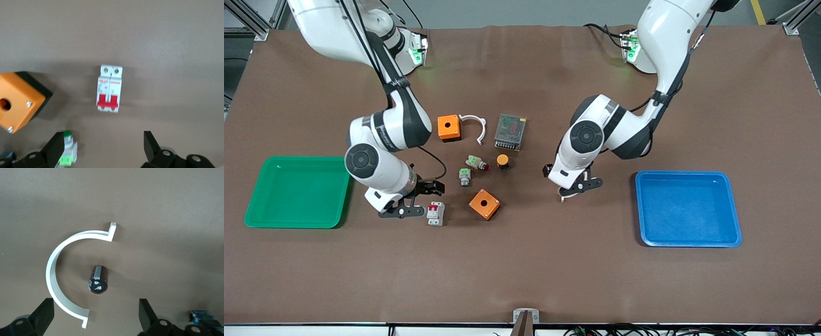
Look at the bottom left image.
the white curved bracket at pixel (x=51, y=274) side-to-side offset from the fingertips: 8 centimetres to the left.
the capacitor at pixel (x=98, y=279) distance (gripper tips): 5 centimetres.
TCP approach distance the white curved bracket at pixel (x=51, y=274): 8 centimetres.
